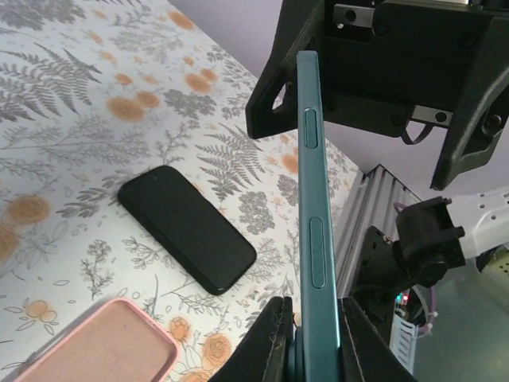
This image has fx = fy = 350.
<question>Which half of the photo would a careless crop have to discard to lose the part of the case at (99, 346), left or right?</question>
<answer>left</answer>
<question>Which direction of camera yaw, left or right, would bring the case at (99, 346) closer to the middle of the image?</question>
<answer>left</answer>
